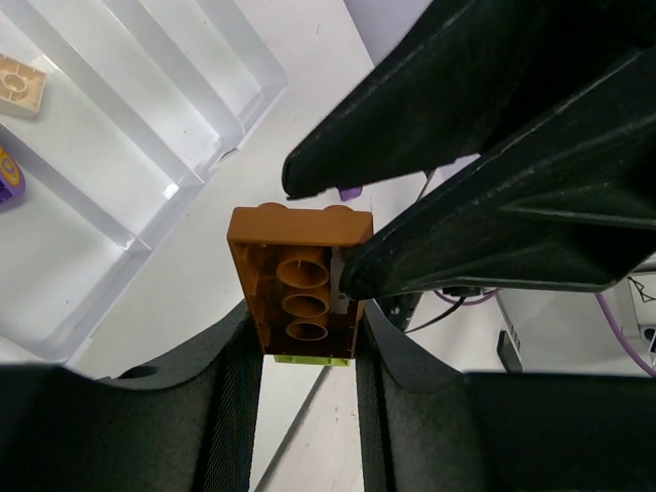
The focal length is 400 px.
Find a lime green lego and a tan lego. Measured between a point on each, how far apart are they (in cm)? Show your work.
Lime green lego: at (313, 360), depth ≈ 13.5 cm
Tan lego: at (21, 83), depth ≈ 26.6 cm
Offset in the image plane ≈ 24.9 cm
Depth offset = 26.6 − 13.5 = 13.1 cm
Distance = √(offset in the image plane² + depth offset²) = √(24.9² + 13.1²) = 28.1 cm
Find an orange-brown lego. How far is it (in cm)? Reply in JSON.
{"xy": [303, 292], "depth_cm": 10.5}
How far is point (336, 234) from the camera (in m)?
0.09
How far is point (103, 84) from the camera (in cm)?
31.0
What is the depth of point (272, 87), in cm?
46.6
